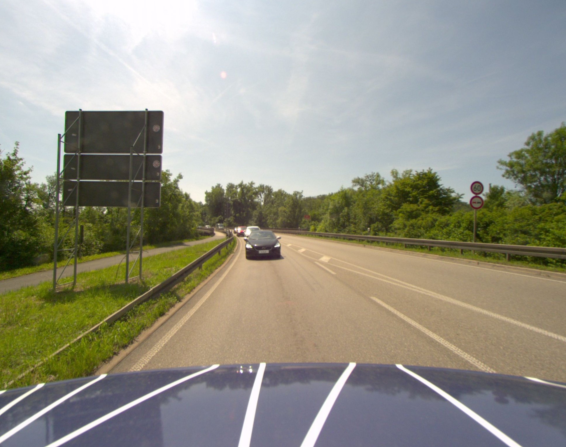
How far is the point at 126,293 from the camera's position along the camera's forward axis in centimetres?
587

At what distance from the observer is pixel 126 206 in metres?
6.56

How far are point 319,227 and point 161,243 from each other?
988 inches

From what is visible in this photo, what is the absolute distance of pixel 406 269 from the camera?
10.2 meters

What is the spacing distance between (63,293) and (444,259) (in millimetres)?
13595

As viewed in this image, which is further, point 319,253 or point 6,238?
point 319,253

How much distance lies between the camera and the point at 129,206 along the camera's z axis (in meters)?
7.33

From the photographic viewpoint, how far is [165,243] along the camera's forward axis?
23.3m

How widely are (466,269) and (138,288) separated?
1070 cm

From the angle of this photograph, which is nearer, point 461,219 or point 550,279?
point 550,279

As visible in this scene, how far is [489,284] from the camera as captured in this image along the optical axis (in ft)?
25.1

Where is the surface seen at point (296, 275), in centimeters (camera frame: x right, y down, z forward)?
(43, 179, 902)

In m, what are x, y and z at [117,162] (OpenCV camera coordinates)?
(-4.85, -1.78, 7.44)

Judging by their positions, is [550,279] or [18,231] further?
[18,231]

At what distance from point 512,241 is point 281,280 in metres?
11.0

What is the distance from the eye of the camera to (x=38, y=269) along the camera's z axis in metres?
11.2

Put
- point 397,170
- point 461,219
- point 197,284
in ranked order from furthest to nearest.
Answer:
point 397,170
point 461,219
point 197,284

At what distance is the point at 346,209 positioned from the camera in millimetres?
30703

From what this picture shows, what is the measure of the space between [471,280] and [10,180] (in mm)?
19334

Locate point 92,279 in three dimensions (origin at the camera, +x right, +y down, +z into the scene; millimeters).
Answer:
(-6834, 2003, 8926)

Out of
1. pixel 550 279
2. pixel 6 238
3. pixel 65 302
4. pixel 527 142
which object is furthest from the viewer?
pixel 527 142

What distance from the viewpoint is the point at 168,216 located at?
2317cm

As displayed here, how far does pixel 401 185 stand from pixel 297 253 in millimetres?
14335
